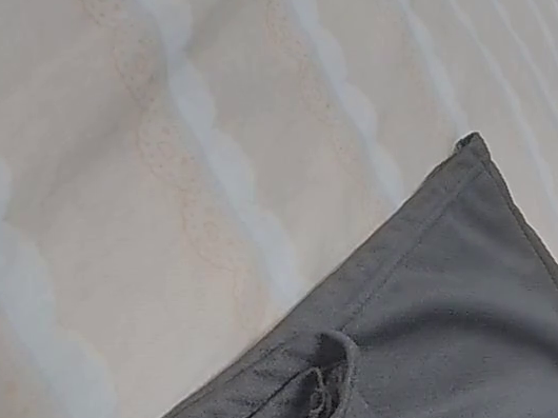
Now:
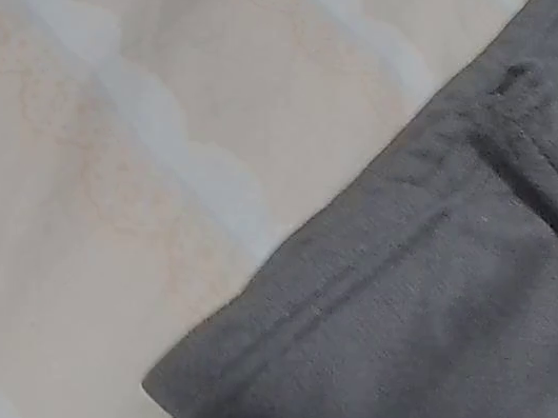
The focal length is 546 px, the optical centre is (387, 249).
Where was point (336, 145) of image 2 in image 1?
[192, 347]
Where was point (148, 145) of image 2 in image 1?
[13, 326]
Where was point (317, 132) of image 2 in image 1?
[177, 330]
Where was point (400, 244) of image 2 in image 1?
out of view
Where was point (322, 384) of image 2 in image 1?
out of view
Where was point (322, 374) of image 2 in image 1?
out of view
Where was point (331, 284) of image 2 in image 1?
out of view
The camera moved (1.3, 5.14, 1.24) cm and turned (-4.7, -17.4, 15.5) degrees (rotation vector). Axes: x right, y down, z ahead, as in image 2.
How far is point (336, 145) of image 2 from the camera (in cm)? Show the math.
Same point in image 1: (192, 347)
Lens distortion: too large to triangulate
Depth by eye ≈ 14.8 cm
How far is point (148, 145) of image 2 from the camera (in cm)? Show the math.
Same point in image 1: (13, 326)
Lens distortion: too large to triangulate
Depth by eye ≈ 12.5 cm
